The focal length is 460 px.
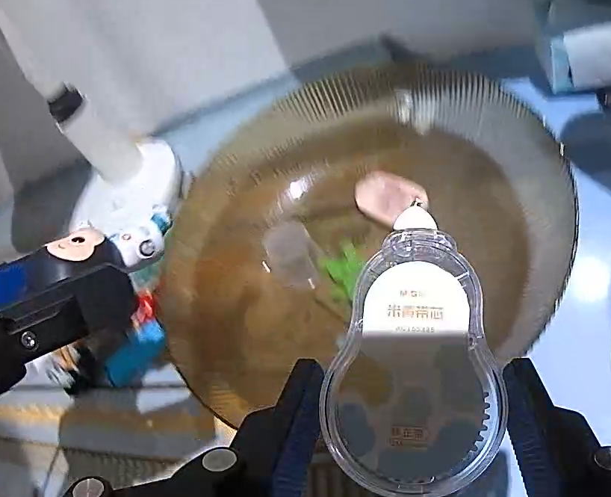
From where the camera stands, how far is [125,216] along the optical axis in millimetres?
457

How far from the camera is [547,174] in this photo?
250mm

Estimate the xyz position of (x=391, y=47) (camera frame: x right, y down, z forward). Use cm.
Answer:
(7.6, -19.3, 40.6)

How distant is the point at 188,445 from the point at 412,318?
0.268 m

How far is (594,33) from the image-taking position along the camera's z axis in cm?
28.0

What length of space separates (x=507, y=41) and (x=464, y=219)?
21.1 cm

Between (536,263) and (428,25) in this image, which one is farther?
(428,25)

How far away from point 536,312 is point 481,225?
0.089m

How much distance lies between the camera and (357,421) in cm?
10.9

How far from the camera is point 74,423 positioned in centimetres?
37.7

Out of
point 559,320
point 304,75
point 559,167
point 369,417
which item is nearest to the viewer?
point 369,417

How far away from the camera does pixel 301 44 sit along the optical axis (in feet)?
1.385

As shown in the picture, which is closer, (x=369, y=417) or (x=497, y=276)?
(x=369, y=417)

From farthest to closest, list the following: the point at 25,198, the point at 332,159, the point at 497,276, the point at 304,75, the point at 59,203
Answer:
the point at 25,198 → the point at 59,203 → the point at 304,75 → the point at 332,159 → the point at 497,276

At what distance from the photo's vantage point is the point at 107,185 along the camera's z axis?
50.6 centimetres

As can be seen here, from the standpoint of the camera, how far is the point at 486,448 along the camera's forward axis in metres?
0.098

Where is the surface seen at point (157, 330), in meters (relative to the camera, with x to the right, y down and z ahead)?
(-0.126, 0.067, 0.369)

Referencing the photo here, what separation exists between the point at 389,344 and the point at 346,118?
0.922 feet

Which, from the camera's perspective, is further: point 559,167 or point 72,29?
point 72,29

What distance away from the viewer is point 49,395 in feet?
1.343

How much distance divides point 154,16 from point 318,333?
1.110 feet

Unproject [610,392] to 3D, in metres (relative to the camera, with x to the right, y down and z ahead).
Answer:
(0.175, 0.087, 0.218)
